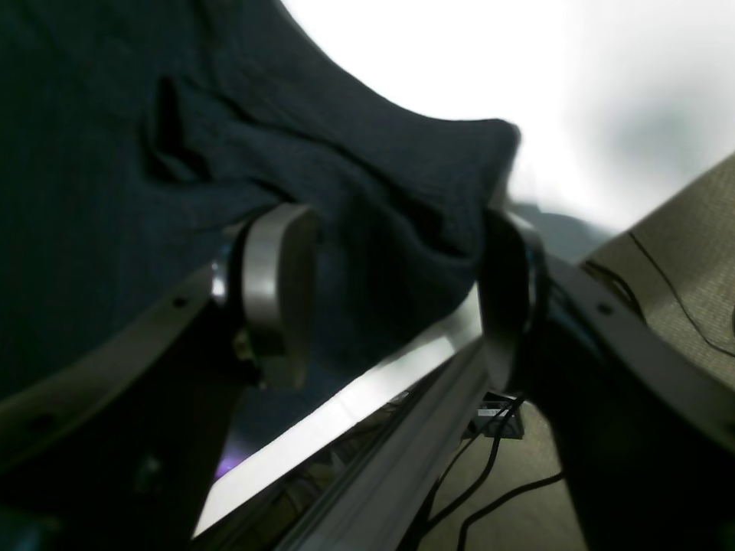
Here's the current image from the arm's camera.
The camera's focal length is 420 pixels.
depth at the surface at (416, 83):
6 inches.
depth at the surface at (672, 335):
29 inches.
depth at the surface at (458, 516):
46 inches.
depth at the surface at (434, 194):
6 inches.
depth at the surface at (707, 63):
4 inches.
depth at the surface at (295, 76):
7 inches.
